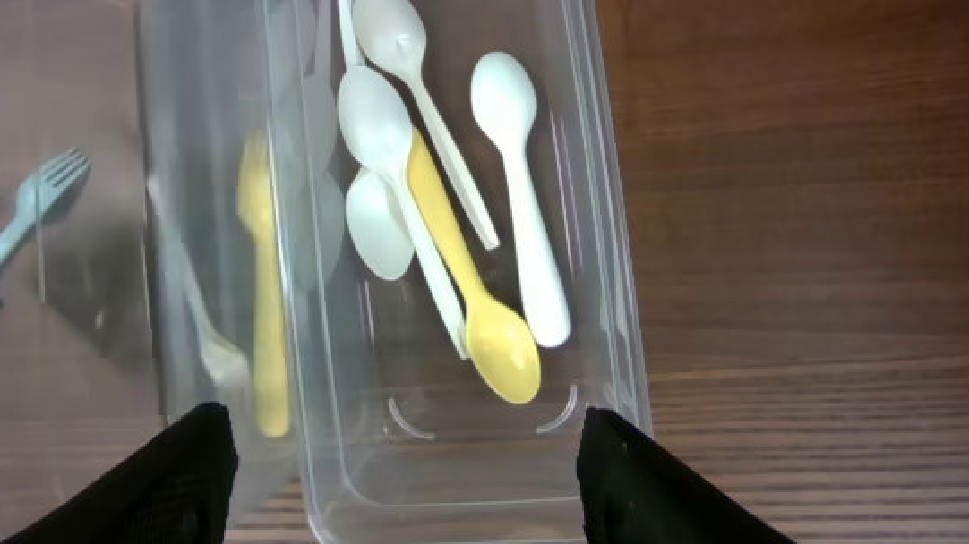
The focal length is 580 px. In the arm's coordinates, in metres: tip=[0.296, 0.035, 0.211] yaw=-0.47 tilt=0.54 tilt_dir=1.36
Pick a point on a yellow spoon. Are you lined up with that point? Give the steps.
Yellow spoon: pixel (463, 287)
Going straight down, the gripper lands at: (467, 323)
Gap right in the image: about -0.003 m
Gap up in the image: about 0.019 m
Image right, in the arm's axes = (cos(yaw), sin(yaw)) = (cos(-0.47), sin(-0.47)) = (0.892, -0.453)
Image up, in the arm's axes = (-sin(yaw), cos(yaw)) = (0.453, 0.892)
Move = gap right * image right + gap up * image up = -0.003 * (0.892, -0.453) + 0.019 * (0.453, 0.892) = (0.006, 0.018) m
Target = tip + move = (0.296, 0.035) + (0.006, 0.018) = (0.302, 0.053) m
Length of the move = sqrt(0.006^2 + 0.018^2) = 0.019 m
Lined up (within 0.02 m)? 0.019 < 0.02, so yes
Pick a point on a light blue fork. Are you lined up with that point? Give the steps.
Light blue fork: pixel (25, 206)
Going straight down, the gripper lands at: (467, 323)
Gap right in the image: about -0.279 m
Gap up in the image: about 0.067 m
Image right, in the arm's axes = (cos(yaw), sin(yaw)) = (cos(-0.47), sin(-0.47)) = (0.892, -0.453)
Image up, in the arm's axes = (-sin(yaw), cos(yaw)) = (0.453, 0.892)
Move = gap right * image right + gap up * image up = -0.279 * (0.892, -0.453) + 0.067 * (0.453, 0.892) = (-0.219, 0.186) m
Target = tip + move = (0.296, 0.035) + (-0.219, 0.186) = (0.077, 0.221) m
Length of the move = sqrt((-0.219)^2 + 0.186^2) = 0.287 m
Lined up (within 0.02 m)? 0.287 >= 0.02, so no
